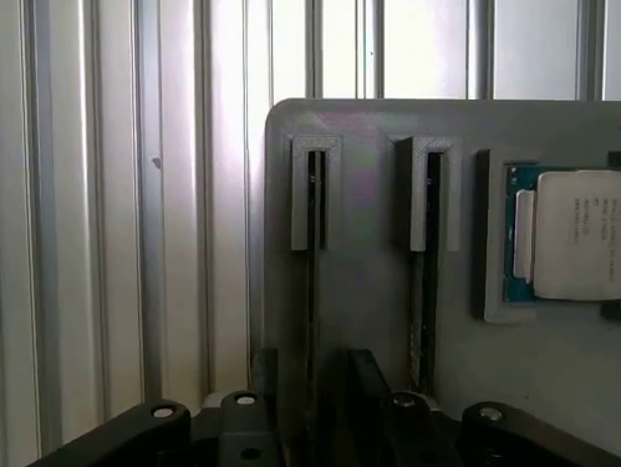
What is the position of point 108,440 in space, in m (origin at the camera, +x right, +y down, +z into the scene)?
(-0.037, 0.038, 0.087)

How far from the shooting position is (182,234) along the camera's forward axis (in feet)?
0.588

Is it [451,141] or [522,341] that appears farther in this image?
[522,341]

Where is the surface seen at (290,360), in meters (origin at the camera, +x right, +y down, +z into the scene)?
(-0.007, 0.045, 0.177)

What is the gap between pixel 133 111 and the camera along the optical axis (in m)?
0.174

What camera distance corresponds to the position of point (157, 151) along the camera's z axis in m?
0.177

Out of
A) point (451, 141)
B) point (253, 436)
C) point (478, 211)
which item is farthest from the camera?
point (478, 211)

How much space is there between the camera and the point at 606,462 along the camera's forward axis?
0.282 feet

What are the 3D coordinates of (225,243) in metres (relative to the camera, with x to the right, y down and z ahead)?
(-0.031, 0.004, 0.180)

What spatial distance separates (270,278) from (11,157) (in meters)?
0.106

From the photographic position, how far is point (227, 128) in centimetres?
17.6

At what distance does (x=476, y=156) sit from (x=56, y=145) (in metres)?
0.151

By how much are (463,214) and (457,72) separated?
0.051 m

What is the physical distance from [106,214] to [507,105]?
0.149 m

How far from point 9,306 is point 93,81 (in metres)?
0.090

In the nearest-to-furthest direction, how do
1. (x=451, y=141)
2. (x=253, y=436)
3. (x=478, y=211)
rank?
(x=253, y=436)
(x=451, y=141)
(x=478, y=211)

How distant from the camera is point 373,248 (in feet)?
0.570

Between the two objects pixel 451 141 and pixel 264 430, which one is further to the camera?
pixel 451 141

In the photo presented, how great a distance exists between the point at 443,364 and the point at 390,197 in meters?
0.062

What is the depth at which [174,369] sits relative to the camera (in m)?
0.183

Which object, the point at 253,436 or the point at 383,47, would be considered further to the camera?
the point at 383,47

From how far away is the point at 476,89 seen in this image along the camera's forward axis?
180mm

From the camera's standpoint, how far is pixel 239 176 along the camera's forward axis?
0.178 m
